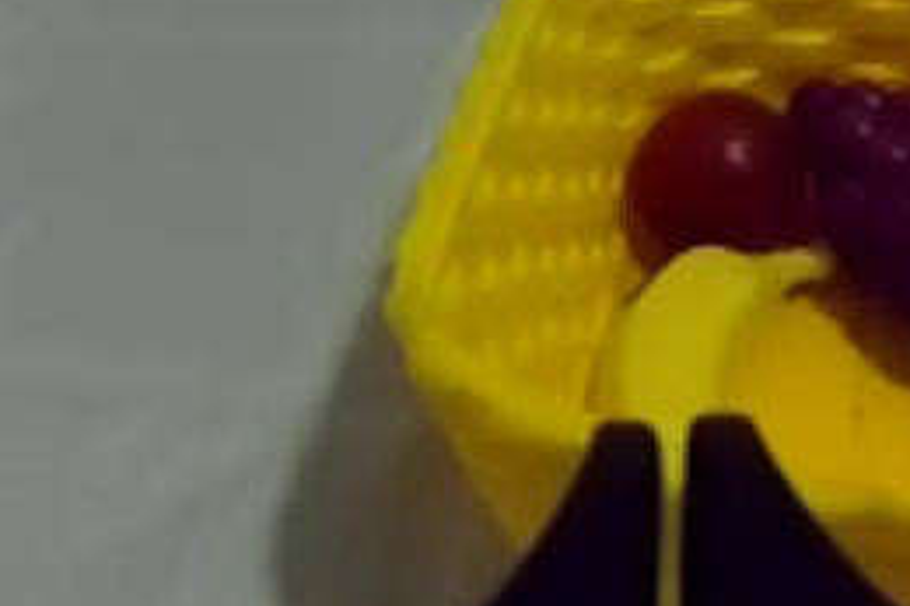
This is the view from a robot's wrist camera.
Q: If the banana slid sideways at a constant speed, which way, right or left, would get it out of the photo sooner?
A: right
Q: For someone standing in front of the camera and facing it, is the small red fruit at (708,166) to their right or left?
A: left
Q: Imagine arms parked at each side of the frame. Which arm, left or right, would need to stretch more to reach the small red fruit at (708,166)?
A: left
